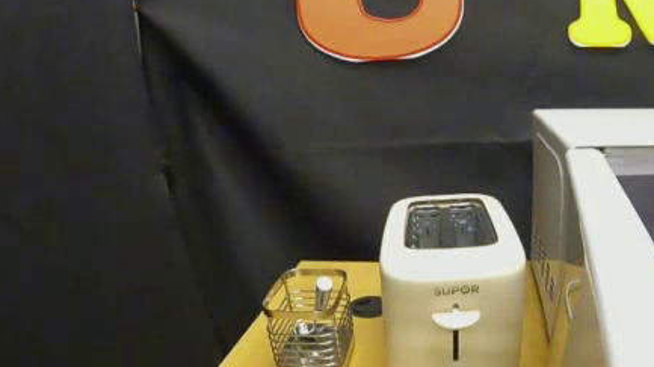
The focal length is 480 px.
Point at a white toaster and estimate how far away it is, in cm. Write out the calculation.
Position in the image: (452, 248)
Edges: (382, 301), (524, 295)
Size in pixels = √((524 − 382)² + (301 − 295)²) = 142 px
True size ≈ 11.0 cm
Depth = focal length × true size ÷ size in pixels = 480 × 11.0 ÷ 142 = 37.2 cm
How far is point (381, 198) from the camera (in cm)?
76.4
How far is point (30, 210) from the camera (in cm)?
52.2
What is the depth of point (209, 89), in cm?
72.3
